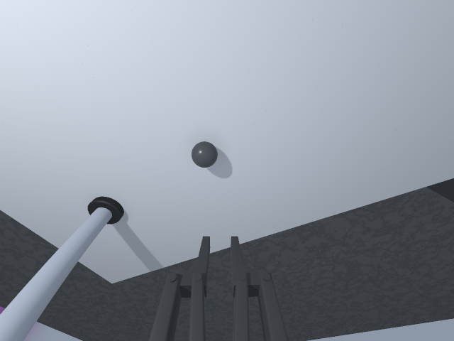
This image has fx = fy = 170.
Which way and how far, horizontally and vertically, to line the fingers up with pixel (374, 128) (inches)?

right 13.2 / up 0.5

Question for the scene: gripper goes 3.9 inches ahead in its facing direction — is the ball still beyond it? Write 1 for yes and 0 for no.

1

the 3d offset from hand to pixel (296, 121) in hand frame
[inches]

right 6.4 / up 1.1 / forward 11.0

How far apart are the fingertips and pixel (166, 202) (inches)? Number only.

15.2

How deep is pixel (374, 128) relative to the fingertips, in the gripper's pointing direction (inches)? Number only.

10.7

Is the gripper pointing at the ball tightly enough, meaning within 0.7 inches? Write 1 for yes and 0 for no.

0

